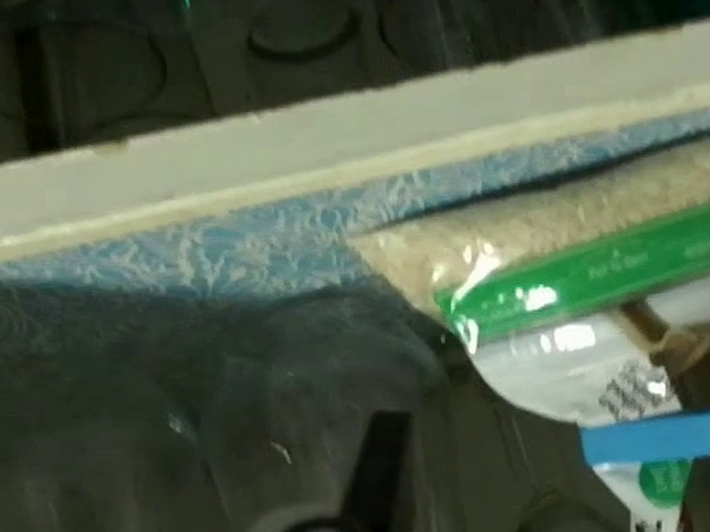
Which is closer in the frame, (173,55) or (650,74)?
(650,74)

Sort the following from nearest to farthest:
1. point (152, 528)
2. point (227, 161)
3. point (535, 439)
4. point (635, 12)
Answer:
point (227, 161) → point (152, 528) → point (535, 439) → point (635, 12)

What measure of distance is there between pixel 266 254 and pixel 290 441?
7.2 centimetres

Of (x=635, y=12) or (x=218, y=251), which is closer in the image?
(x=218, y=251)

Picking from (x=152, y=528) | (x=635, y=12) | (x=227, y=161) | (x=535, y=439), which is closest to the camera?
(x=227, y=161)

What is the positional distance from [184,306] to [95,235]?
0.205ft

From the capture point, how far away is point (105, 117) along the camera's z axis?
0.508 m

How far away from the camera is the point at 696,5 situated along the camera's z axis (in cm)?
55.4

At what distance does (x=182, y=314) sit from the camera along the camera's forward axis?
0.328 metres

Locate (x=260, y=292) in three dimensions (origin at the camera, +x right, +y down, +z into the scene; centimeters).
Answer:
(-3.1, 0.9, 32.7)

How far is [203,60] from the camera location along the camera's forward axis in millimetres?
498

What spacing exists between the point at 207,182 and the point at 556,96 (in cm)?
9.8

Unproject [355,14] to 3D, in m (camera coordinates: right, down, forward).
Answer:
(0.002, -0.128, 0.506)

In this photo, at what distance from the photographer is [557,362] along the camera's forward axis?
0.960 feet

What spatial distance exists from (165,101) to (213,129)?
24.7cm

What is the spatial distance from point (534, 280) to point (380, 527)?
173 mm

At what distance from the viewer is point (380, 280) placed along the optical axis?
0.338 meters

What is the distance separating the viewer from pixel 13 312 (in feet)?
0.970

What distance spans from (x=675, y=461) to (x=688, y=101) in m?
0.116

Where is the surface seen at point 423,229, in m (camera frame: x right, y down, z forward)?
(0.021, -0.011, 0.292)

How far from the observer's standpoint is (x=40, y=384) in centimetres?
34.5

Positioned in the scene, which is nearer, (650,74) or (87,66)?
(650,74)

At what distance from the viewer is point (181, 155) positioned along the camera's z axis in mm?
266
